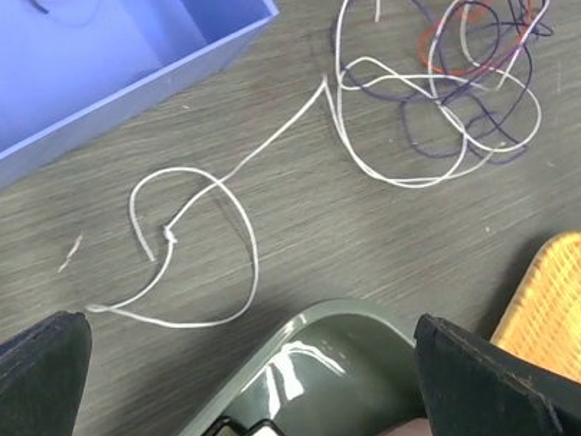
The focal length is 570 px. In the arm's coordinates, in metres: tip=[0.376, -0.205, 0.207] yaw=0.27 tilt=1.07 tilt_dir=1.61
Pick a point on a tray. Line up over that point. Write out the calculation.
Tray: pixel (335, 376)
Going straight down, the gripper lands at: (124, 332)
Gap right in the image ≈ 0.136 m
Gap up in the image ≈ -0.028 m
Image right, in the arm's axes = (cos(yaw), sin(yaw)) = (cos(0.27), sin(0.27)) = (0.964, 0.267)
Image up, in the arm's axes = (-sin(yaw), cos(yaw)) = (-0.267, 0.964)
Move = gap right · image right + gap up · image up = 0.136 · (0.964, 0.267) + (-0.028) · (-0.267, 0.964) = (0.139, 0.009) m
New position = tip + move = (0.376, -0.205) + (0.139, 0.009) = (0.515, -0.196) m
Length of the move = √(0.139² + 0.009²) = 0.139 m
Lined up before moving (within 0.02 m)? 0.139 ≥ 0.02, so no
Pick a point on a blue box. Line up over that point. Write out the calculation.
Blue box: pixel (26, 83)
Going straight down, the gripper lands at: (124, 332)
Gap right in the image ≈ -0.059 m
Gap up in the image ≈ 0.135 m
Image right, in the arm's axes = (cos(yaw), sin(yaw)) = (cos(0.27), sin(0.27)) = (0.964, 0.267)
Image up, in the arm's axes = (-sin(yaw), cos(yaw)) = (-0.267, 0.964)
Move = gap right · image right + gap up · image up = -0.059 · (0.964, 0.267) + 0.135 · (-0.267, 0.964) = (-0.093, 0.114) m
New position = tip + move = (0.376, -0.205) + (-0.093, 0.114) = (0.283, -0.091) m
Length of the move = √((-0.093)² + 0.114²) = 0.147 m
Lined up before moving (within 0.02 m)? 0.147 ≥ 0.02, so no
